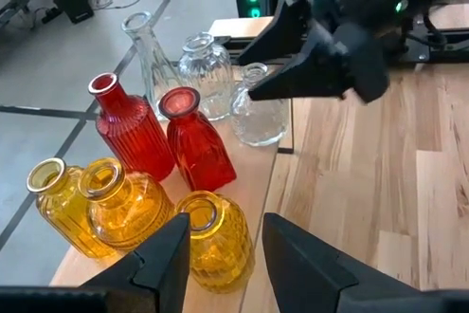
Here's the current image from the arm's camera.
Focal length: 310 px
To stop the red vase near (x=128, y=126) from being pushed sideways into the amber vase near (x=223, y=260), which side of the red vase near (x=128, y=126) should a stopper go on, left or right, as the camera sees it? Answer in JSON.

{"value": "right"}

In this frame rotated by 180 degrees, is the red vase near (x=128, y=126) to the right or left of the amber vase near (x=223, y=260)? Answer in JSON.

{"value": "right"}

Suppose you tipped the photo onto its side so its top edge faced right. Which of the amber vase near (x=223, y=260) or the red vase near (x=128, y=126) would sit nearer the right edge? Answer in JSON.

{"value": "the red vase"}

